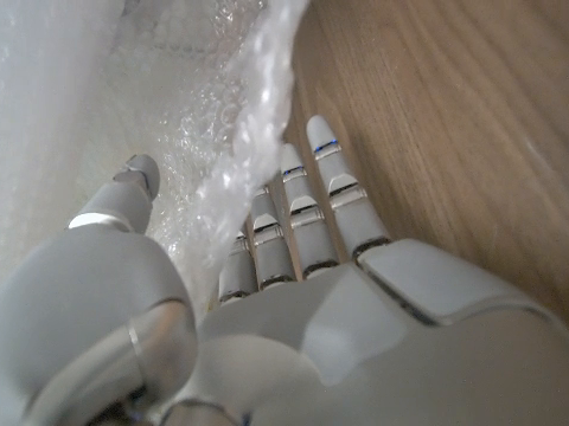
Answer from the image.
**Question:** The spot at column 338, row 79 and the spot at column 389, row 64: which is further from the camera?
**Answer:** the spot at column 338, row 79

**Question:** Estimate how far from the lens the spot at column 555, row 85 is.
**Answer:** 4.4 inches

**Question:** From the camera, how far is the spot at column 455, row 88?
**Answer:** 5.6 inches

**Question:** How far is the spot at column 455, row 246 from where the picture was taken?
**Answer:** 5.4 inches

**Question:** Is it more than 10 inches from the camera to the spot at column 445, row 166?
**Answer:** no

